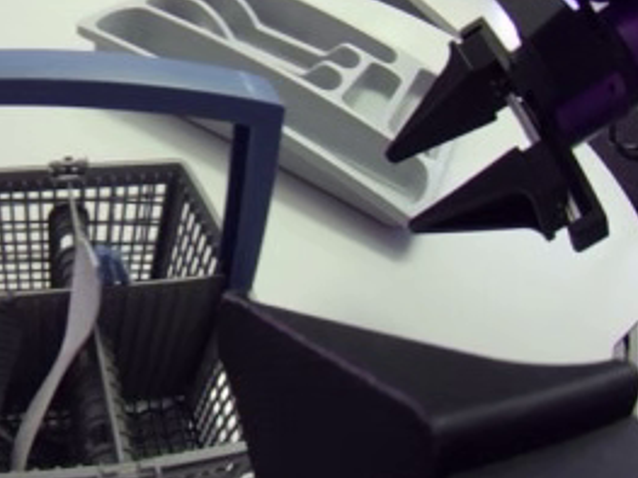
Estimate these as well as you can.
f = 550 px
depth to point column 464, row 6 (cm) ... 105
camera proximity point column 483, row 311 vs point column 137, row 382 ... point column 137, row 382
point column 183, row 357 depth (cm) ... 25
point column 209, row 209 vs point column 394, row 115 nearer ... point column 209, row 209
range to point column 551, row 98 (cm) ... 26
